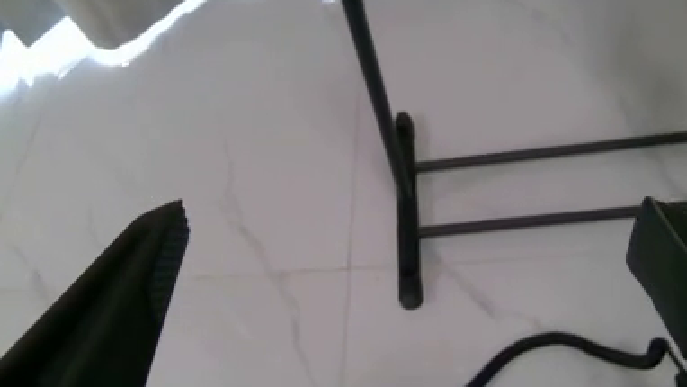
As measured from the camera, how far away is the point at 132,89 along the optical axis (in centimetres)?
140.9

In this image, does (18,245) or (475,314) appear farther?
(18,245)

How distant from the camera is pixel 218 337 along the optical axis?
3.337 ft

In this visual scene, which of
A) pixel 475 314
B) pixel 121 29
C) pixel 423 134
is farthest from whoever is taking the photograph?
pixel 121 29

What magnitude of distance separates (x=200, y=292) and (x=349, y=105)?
495 mm

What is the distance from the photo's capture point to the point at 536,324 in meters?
0.92

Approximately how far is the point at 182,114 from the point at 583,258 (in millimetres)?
894

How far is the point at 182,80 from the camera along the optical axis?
139.5 cm

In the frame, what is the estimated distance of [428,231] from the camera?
3.422 ft

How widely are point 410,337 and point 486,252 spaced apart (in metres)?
0.20

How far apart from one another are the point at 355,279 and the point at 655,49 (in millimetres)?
766

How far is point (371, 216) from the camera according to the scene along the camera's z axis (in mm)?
1088

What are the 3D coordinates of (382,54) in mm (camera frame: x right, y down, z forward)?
(90, -306, 1322)

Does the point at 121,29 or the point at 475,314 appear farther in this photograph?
the point at 121,29

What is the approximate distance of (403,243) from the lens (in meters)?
1.00

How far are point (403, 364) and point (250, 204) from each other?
17.47 inches

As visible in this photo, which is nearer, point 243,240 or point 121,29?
point 243,240

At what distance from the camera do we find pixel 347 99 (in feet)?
4.16

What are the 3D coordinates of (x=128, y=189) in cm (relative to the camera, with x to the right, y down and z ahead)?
(-44.7, -0.6, 124.3)

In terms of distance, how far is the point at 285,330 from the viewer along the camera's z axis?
100.0 centimetres

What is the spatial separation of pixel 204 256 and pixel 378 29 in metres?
0.65

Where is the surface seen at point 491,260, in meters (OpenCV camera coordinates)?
(0.257, 0.115, 0.991)

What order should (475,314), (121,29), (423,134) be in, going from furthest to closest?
(121,29) > (423,134) > (475,314)
